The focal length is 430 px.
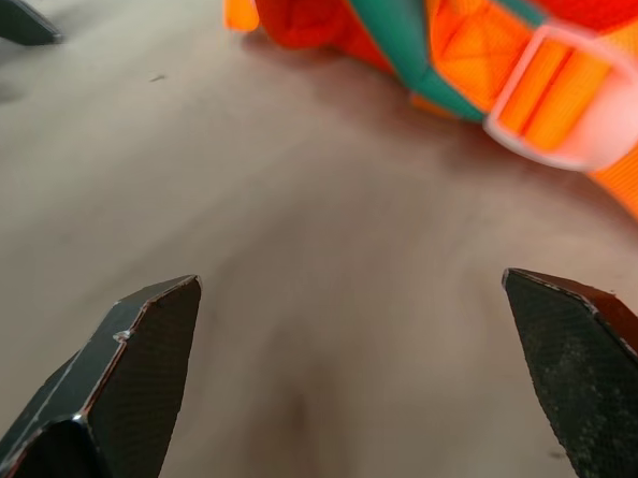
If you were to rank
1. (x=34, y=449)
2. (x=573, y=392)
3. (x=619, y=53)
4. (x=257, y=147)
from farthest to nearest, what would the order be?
(x=257, y=147), (x=619, y=53), (x=573, y=392), (x=34, y=449)

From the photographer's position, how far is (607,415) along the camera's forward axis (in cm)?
6.6

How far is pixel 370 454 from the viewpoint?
0.318 feet

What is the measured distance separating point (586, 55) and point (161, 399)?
13.5 centimetres

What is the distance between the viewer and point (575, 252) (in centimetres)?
12.4

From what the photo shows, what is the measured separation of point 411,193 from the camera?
14.7 centimetres

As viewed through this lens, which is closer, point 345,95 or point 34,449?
point 34,449

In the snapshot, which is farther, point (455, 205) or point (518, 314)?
point (455, 205)

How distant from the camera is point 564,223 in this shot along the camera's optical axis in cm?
13.1

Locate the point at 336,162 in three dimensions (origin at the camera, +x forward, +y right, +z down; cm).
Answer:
(16.3, 0.7, -2.9)

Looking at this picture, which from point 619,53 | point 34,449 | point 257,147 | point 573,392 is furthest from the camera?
point 257,147

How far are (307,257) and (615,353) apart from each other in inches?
3.42

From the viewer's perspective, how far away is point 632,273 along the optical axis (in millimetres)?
118

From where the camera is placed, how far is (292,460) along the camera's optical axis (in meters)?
0.098

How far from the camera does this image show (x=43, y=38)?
0.886 ft

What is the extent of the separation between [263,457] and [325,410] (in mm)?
18

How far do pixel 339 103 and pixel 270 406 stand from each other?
0.131 meters

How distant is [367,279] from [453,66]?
0.245 ft

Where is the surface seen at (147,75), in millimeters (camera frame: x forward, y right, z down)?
(226, -92, -88)

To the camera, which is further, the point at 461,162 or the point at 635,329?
the point at 461,162

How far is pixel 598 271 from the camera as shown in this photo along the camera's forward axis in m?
0.120

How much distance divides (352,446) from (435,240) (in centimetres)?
6.6

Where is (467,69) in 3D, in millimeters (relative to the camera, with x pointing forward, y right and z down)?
(136, 48, -54)
